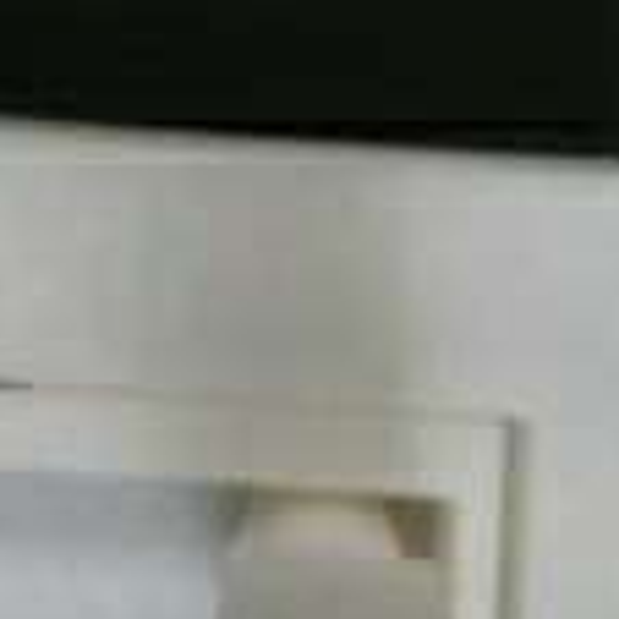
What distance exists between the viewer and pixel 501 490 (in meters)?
0.122

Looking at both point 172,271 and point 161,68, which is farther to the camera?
point 161,68

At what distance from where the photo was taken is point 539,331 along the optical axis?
0.121 meters

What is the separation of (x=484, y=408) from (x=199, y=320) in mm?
41

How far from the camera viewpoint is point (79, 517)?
0.149 metres

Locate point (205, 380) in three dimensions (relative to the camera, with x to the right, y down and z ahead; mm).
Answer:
(-15, 6, 122)

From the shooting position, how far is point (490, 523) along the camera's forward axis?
123 millimetres

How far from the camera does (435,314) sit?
121 mm

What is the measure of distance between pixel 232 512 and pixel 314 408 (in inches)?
1.30

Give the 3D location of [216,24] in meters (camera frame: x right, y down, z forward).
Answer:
(-0.015, -0.027, 0.145)

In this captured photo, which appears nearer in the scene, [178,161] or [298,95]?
[178,161]

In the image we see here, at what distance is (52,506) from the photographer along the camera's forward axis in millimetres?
149

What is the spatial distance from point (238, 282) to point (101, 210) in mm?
20

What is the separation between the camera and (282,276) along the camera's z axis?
0.395 ft

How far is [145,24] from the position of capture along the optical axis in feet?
0.475

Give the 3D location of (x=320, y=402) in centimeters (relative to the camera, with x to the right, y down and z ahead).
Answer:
(0.2, 0.7, 12.2)

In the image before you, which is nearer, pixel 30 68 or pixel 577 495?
pixel 577 495

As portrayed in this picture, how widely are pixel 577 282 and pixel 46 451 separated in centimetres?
7.6

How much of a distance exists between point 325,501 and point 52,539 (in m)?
0.053

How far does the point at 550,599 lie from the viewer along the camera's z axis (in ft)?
0.406

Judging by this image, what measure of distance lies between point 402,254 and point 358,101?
0.030 meters
